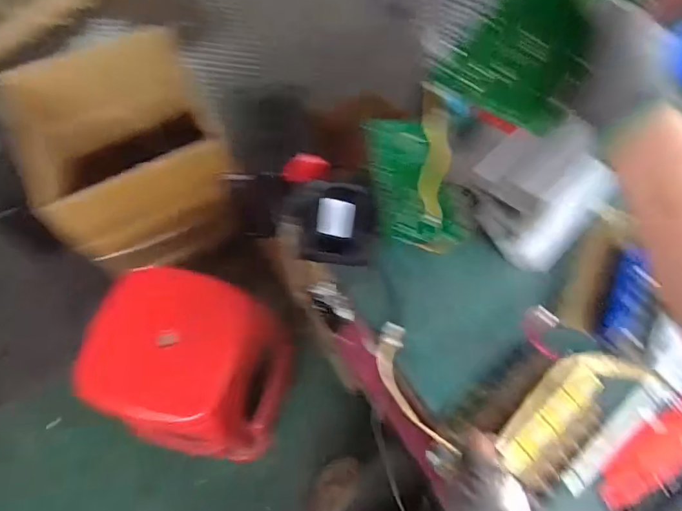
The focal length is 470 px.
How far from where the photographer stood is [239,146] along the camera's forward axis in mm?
1553

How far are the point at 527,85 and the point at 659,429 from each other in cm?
50.0

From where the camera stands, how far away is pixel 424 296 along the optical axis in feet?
2.281

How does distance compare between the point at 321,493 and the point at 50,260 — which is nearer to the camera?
the point at 321,493

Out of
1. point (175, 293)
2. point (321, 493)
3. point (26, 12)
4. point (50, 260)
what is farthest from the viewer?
point (26, 12)

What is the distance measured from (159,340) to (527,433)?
65.4cm

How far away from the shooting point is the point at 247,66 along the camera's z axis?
4.908ft

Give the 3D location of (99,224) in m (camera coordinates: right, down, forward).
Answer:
(-0.592, -0.077, 1.172)

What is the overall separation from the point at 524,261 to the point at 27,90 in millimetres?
1221

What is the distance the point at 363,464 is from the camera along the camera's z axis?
3.969 feet

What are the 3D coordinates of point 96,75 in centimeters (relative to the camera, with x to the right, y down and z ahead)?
(-66.0, -48.8, 128.3)

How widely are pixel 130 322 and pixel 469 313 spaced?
0.612 meters

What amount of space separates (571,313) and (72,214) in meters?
1.090

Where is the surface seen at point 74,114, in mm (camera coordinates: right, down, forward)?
(-702, -374, 1257)

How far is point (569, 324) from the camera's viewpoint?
0.706m

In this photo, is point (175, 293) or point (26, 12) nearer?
point (175, 293)

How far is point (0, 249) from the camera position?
1368 millimetres

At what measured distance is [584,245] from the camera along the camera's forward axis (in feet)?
2.214

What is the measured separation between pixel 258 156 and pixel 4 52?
108.5cm

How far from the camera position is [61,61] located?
122.1cm

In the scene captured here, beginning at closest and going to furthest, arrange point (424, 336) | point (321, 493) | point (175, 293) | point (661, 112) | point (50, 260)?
point (661, 112) < point (424, 336) < point (175, 293) < point (321, 493) < point (50, 260)

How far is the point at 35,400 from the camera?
129.8 cm

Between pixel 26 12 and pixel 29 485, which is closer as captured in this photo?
pixel 29 485
